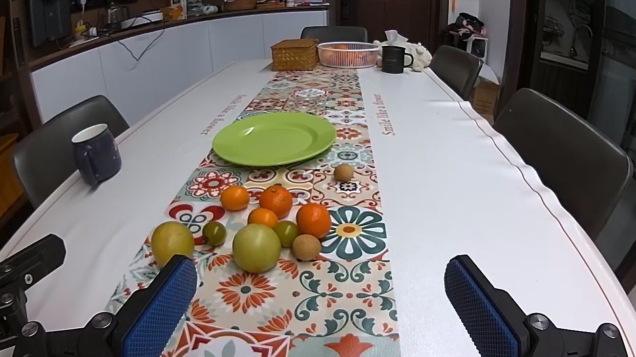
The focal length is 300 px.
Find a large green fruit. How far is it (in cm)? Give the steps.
Location: (255, 244)
Edges: (232, 248), (281, 248)
Apparent size = 281 - 232 = 49 px
True size ≈ 4.7 cm
Depth = focal length · true size / apparent size = 300 · 4.7 / 49 = 28.8 cm
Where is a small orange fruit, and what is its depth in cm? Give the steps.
Location: (312, 217)
Edges: (296, 214), (330, 225)
Apparent size = √((330 - 296)² + (225 - 214)²) = 36 px
True size ≈ 3.8 cm
Depth = focal length · true size / apparent size = 300 · 3.8 / 36 = 31.7 cm
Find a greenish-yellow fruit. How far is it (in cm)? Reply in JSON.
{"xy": [171, 237], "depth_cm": 27.2}
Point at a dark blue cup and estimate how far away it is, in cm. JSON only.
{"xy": [97, 158], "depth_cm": 41.8}
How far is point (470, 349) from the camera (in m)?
0.200
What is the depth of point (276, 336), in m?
0.225
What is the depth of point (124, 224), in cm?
34.7
